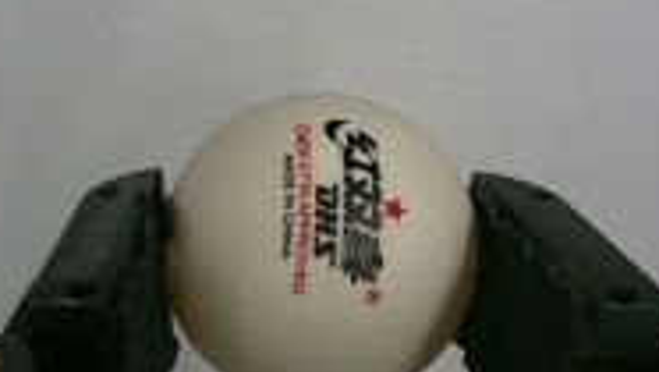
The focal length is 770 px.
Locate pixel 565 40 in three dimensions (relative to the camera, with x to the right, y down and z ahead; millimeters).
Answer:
(71, -44, 245)

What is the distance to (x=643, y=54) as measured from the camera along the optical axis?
0.813 ft

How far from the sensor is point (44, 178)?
0.22m

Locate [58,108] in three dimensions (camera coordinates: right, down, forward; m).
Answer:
(-0.080, -0.023, 0.221)

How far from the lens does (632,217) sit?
238mm

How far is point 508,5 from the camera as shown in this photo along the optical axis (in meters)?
0.24

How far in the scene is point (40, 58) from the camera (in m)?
0.22

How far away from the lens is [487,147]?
236 mm

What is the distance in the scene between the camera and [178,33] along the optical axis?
0.754ft

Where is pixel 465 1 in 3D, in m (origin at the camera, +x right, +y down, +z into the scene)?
(0.041, -0.056, 0.244)

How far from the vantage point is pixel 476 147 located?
0.24 meters

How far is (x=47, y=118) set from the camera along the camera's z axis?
220mm
